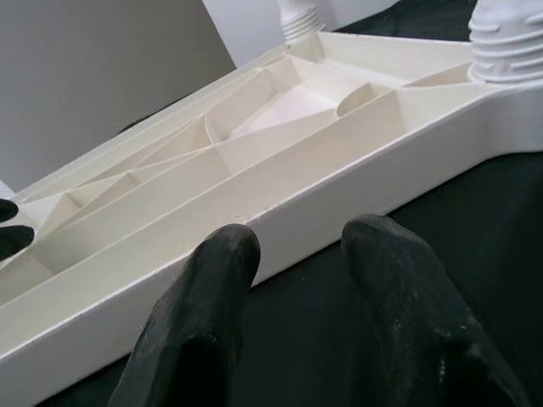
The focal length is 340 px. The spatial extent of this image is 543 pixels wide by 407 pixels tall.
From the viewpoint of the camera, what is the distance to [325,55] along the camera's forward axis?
42.0 centimetres

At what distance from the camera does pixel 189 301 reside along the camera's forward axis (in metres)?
0.06

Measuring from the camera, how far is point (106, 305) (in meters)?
0.15

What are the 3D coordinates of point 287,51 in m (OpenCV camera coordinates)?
(0.019, -0.185, 0.427)

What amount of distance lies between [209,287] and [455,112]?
0.12 meters

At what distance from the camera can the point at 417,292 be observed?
0.06m

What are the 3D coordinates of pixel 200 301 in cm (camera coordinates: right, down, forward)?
(-1.3, 1.9, 6.3)

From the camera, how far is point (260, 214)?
0.14 meters

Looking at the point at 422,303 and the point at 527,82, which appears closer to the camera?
the point at 422,303

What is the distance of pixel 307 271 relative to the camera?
0.15m

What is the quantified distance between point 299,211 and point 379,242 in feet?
0.22

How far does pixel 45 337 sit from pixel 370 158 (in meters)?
0.16

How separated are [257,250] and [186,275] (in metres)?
0.03

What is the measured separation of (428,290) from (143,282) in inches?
5.03

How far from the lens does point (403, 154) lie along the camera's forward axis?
14.3cm

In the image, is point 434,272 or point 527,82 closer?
point 434,272

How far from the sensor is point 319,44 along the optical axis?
0.42m

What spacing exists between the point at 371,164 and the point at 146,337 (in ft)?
0.36

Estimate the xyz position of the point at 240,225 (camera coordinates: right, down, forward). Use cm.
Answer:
(-0.9, 0.8, 9.6)

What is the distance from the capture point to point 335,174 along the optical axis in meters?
0.14
